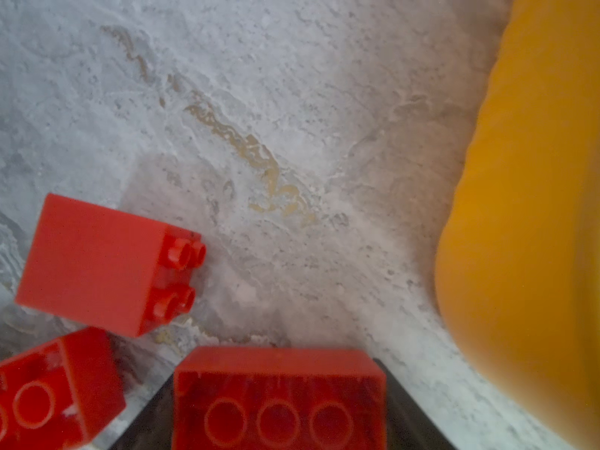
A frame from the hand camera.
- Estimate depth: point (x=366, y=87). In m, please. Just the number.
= 0.111
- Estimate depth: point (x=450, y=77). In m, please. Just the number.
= 0.114
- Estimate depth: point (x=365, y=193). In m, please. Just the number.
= 0.106
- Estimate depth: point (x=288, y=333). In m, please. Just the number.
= 0.098
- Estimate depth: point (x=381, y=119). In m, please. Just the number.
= 0.110
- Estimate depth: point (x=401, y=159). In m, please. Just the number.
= 0.109
